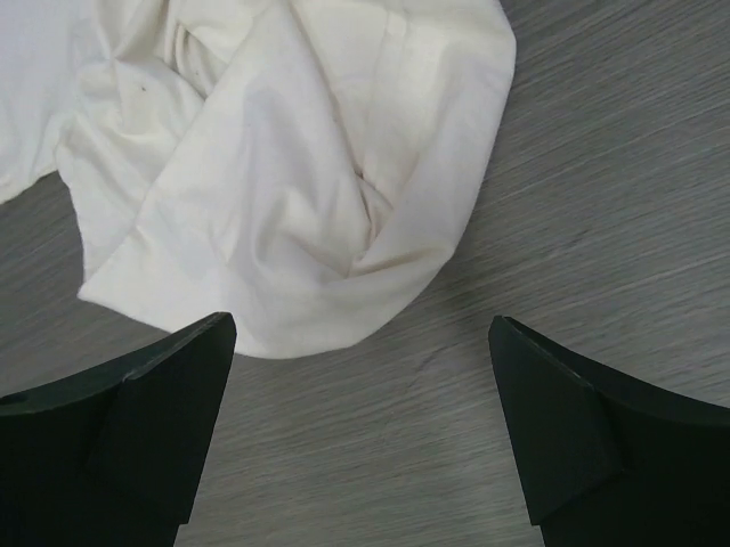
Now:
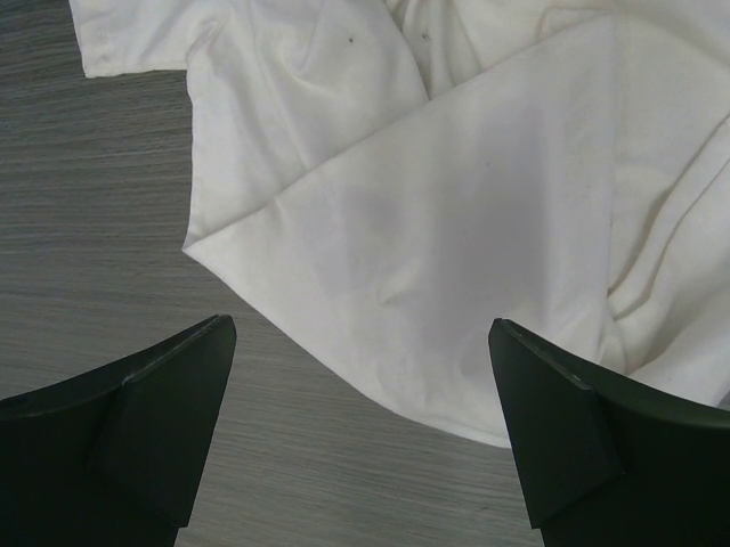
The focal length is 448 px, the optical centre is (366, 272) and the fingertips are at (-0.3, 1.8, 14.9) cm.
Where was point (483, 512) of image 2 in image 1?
[387, 427]
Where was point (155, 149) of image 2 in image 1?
[55, 236]
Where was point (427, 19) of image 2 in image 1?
[193, 62]
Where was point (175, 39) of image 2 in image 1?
[46, 148]
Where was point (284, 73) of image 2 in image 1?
[116, 135]
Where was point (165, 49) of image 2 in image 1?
[43, 158]
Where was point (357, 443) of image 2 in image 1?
[267, 411]
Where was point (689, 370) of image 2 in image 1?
[418, 187]
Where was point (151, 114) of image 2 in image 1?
[47, 211]
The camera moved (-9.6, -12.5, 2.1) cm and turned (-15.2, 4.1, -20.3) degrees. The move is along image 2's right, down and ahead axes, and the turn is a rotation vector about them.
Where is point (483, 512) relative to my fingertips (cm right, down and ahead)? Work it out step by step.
Match in image 1: (387, 427)
Lens distortion: small
Without the rotation = (387, 427) rotated by (15.2, -4.1, 20.3) degrees = (323, 297)
Shift in y = 297 − 512 = -215 px
Pixels from centre = 297 − 272 = 25 px
Depth = (focal length × move down − pixels from centre × move ahead) ÷ shift = (448 × (-12.5) − 25 × 2.1) ÷ (-215) = (-5600 − 52.5) ÷ (-215) = -5652.5 ÷ (-215) = 26.3 cm
Right of the camera = (x − centre x) × depth ÷ focal length = (483 − 366) × 26.3 ÷ 448 = 6.9 cm
Down from the camera = (y − centre y) × depth ÷ focal length = (512 − 272) × 26.3 ÷ 448 = 14.1 cm
Offset = (right, down, depth) − fingertips = (6.9, 14.1, 26.3) − (-0.3, 1.8, 14.9) = (7.2, 12.3, 11.4) cm
Is that point where the fingertips would close? no
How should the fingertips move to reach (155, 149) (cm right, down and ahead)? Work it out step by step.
Match in image 1: (55, 236)
Lens distortion: small
Without the rotation = (55, 236) rotated by (15.2, -4.1, 20.3) degrees = (32, -25)
Shift in y = -25 − 149 = -174 px
Pixels from centre = -25 − 272 = -297 px
Depth = (focal length × move down − pixels from centre × move ahead) ÷ shift = (448 × (-12.5) − (-297) × 2.1) ÷ (-174) = (-5600 − (-623.7)) ÷ (-174) = -4976.3 ÷ (-174) = 28.6 cm
Right of the camera = (x − centre x) × depth ÷ focal length = (155 − 366) × 28.6 ÷ 448 = -13.5 cm
Down from the camera = (y − centre y) × depth ÷ focal length = (149 − 272) × 28.6 ÷ 448 = -7.9 cm
Offset = (right, down, depth) − fingertips = (-13.5, -7.9, 28.6) − (-0.3, 1.8, 14.9) = (-13.2, -9.7, 13.7) cm
Is that point where the fingertips would close? no
